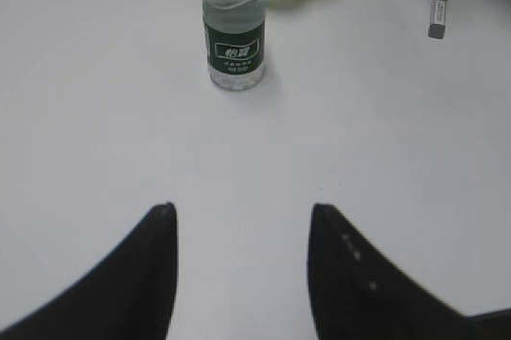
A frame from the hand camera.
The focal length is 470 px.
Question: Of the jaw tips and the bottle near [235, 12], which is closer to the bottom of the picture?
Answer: the jaw tips

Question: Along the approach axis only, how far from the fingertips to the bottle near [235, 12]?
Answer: 31.5 cm

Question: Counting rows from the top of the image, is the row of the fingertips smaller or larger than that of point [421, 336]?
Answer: smaller

